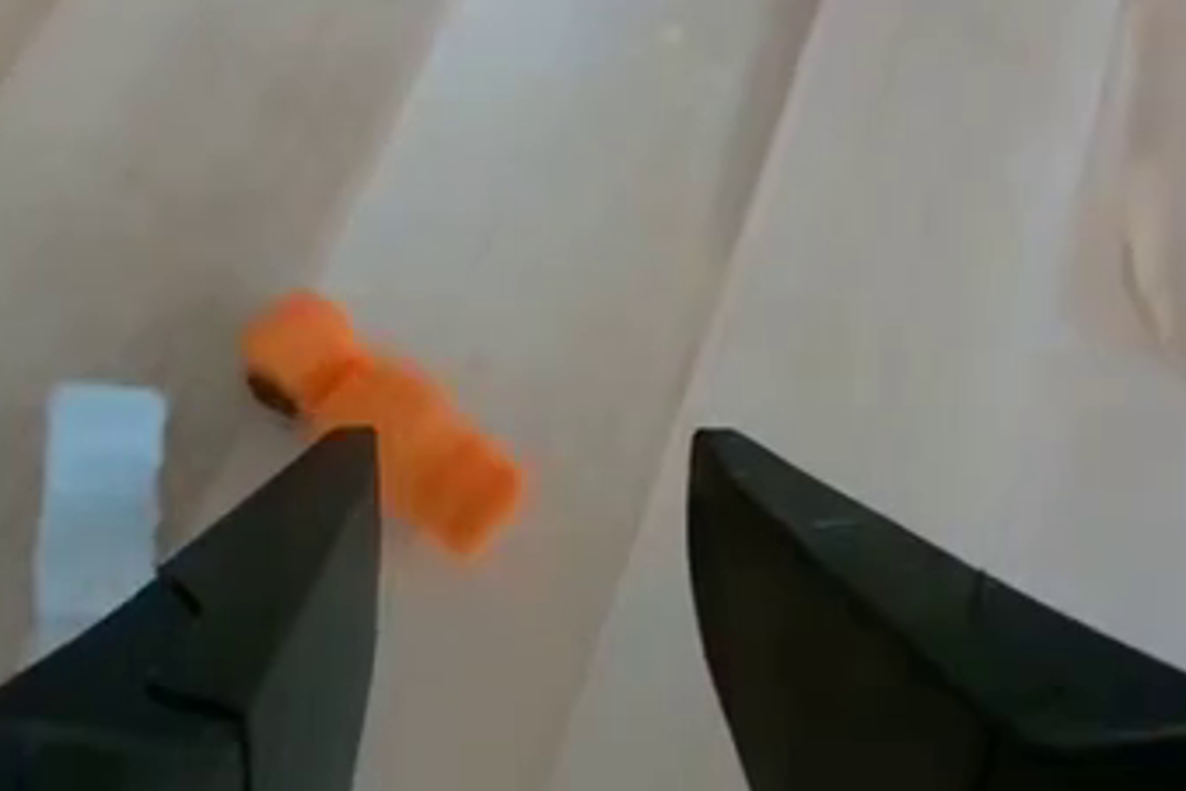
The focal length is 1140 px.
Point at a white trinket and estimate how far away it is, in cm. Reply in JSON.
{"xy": [89, 495], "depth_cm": 10.6}
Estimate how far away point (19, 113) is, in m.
0.133
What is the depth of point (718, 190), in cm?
14.7
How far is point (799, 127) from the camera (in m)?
0.152
